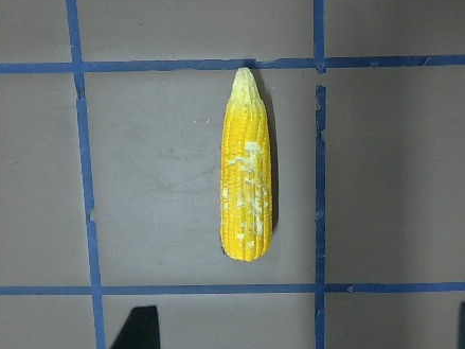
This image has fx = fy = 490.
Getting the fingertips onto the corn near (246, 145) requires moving 1.2 inches to the left, 0.8 inches up and 11.7 inches forward.
